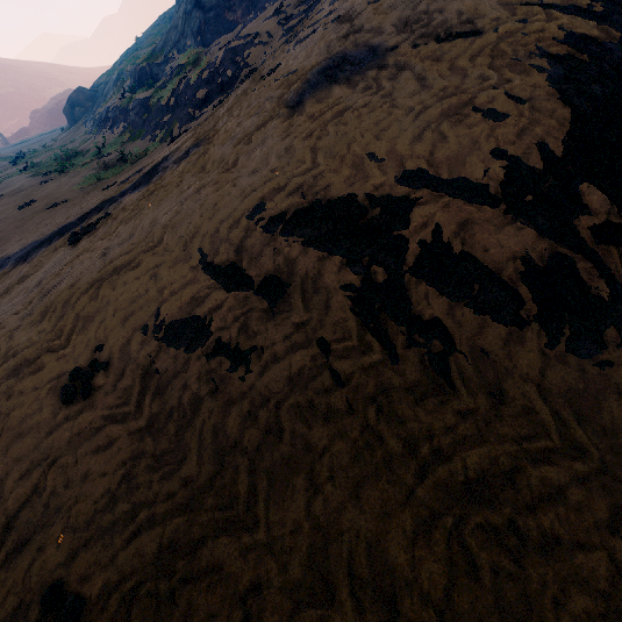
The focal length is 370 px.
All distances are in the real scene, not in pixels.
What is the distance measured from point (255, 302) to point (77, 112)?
148ft

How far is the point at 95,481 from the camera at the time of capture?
112 inches

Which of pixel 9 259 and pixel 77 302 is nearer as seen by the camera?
pixel 77 302

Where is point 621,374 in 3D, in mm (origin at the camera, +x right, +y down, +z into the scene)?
(1947, 402, 2320)

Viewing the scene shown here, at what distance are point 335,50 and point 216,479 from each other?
614cm

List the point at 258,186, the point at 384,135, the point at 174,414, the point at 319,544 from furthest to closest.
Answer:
the point at 258,186
the point at 384,135
the point at 174,414
the point at 319,544

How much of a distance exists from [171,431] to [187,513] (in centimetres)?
66

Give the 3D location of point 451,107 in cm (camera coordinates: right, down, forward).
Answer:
(140, -201, 369)

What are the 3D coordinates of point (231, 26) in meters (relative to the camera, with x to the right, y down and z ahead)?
(-4.36, -15.74, 20.68)

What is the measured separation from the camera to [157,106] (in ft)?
56.7

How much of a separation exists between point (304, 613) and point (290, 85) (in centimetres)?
647

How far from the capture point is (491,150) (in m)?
3.20

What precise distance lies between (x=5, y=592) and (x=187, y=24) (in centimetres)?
2778

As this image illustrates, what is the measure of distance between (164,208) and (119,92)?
2971cm

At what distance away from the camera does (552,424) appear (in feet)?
7.24

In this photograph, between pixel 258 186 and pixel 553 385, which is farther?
pixel 258 186

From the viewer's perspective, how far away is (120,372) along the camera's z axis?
11.3 feet

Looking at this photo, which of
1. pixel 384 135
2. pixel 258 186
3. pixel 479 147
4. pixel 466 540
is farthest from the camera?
pixel 258 186

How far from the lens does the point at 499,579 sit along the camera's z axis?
1.85m

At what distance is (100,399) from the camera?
333 cm

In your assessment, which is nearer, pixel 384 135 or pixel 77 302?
pixel 384 135

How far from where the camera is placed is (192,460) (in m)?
2.74

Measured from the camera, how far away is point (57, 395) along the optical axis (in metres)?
3.52
